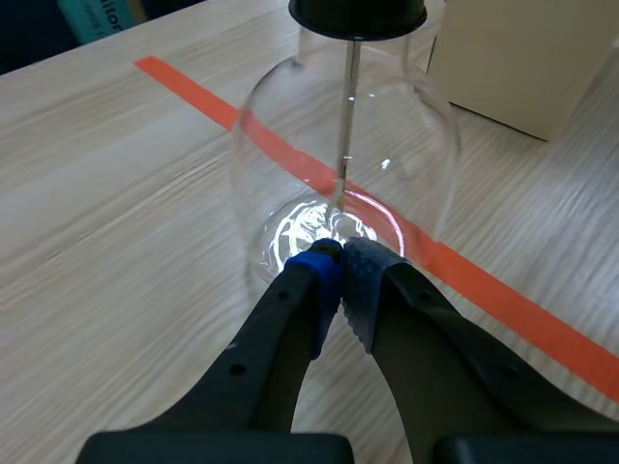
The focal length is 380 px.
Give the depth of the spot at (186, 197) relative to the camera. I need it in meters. about 0.223 meters
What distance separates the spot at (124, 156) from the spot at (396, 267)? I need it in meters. about 0.214 meters
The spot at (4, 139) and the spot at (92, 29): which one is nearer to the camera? the spot at (4, 139)
